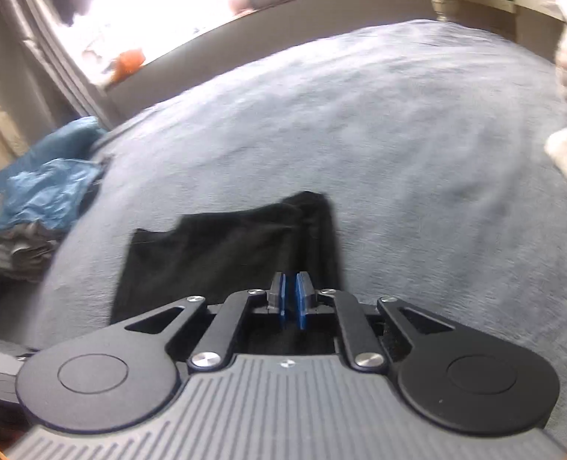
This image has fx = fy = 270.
Camera-to-surface at (x=358, y=83) range? [centimeters] Round it. Say it as you would aloud.
Forty-one centimetres.
Camera-to-surface at (x=117, y=45) range? [centimeters] Round it. Say it as you would aloud.
One hundred forty-five centimetres.
Camera-to-surface at (x=171, y=81) range? [centimeters] Round it. Say it as you would aloud.
One hundred thirty-five centimetres.
Camera-to-surface at (x=284, y=166) range? [centimeters] Round it. Say it as you would aloud.
Thirty-three centimetres.
